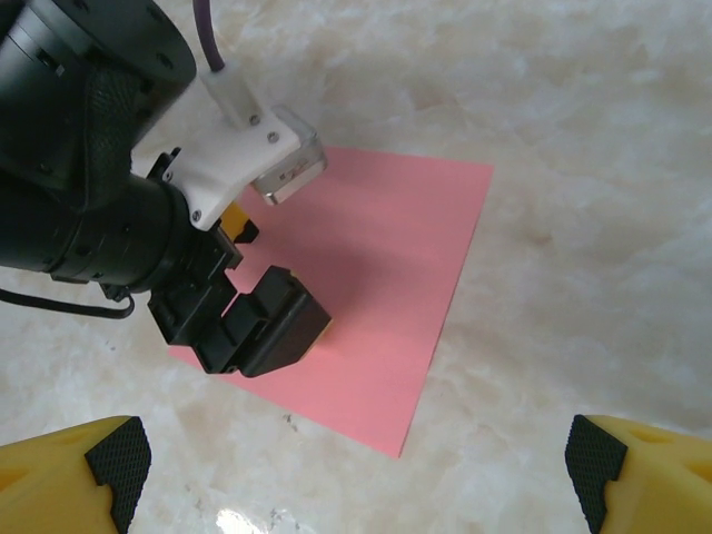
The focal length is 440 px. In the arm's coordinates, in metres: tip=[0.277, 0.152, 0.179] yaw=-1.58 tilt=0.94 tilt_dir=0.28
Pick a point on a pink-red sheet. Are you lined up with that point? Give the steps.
Pink-red sheet: pixel (389, 256)
Spot straight below the gripper: (470, 458)
Gap right in the picture ≈ -0.038 m
Gap up in the picture ≈ 0.129 m
Picture right, in the arm's axes = (cos(yaw), sin(yaw)) = (cos(-1.58), sin(-1.58)) = (-0.009, -1.000)
Picture up, in the arm's axes = (-sin(yaw), cos(yaw)) = (1.000, -0.009)
Move = gap right × picture right + gap up × picture up = -0.038 × (-0.009, -1.000) + 0.129 × (1.000, -0.009) = (0.129, 0.037) m
New position = tip + move = (0.277, 0.152) + (0.129, 0.037) = (0.406, 0.189) m
Distance to move = √(0.129² + 0.037²) = 0.134 m
Lined up (within 0.02 m)? 0.134 ≥ 0.02, so no
